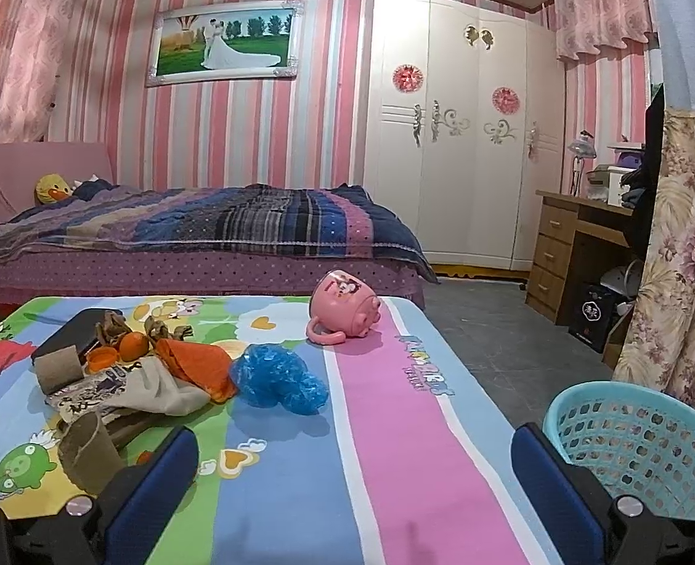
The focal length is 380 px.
### So is pixel (85, 234) further from the camera than 200 centimeters, would you say?
No.

### Give me the range from the camera to pixel (445, 16). Reply in plain English.
The z-distance from the camera to pixel (445, 16) is 222 centimeters.

### Find the depth of pixel (453, 548). Reply in plain English.
From the lens, pixel (453, 548) is about 19 centimeters away.

